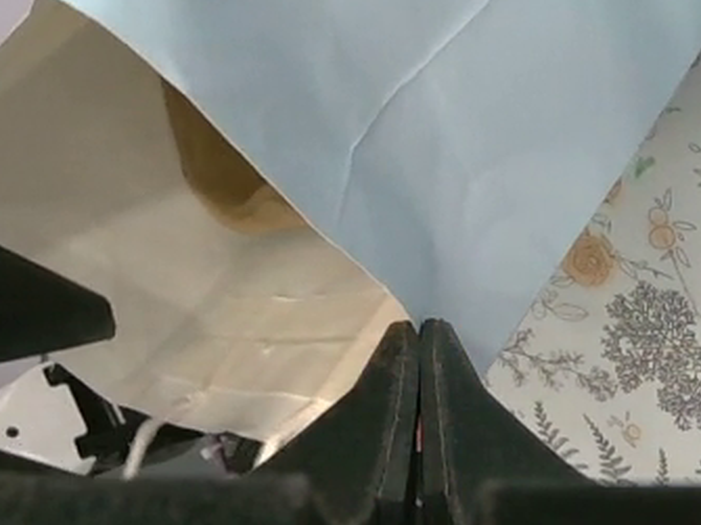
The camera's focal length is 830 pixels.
Measured in 3D, the distance from the spot at pixel x=607, y=241 to the spot at pixel x=59, y=279 is 10.1 inches.
Checking the spot at pixel x=381, y=13 against the spot at pixel x=59, y=279, the farther from the camera turns out to be the spot at pixel x=59, y=279.
The direct distance between the spot at pixel x=335, y=118 and the spot at pixel x=381, y=13 works out to 1.0 inches.
Relative to the camera, the spot at pixel x=626, y=11 sits at a depth of 8.0 inches.
The spot at pixel x=607, y=241 lies at roughly 15.7 inches from the camera.
In this photo, of the spot at pixel x=455, y=356 and the spot at pixel x=17, y=419, the more distant one is the spot at pixel x=17, y=419.
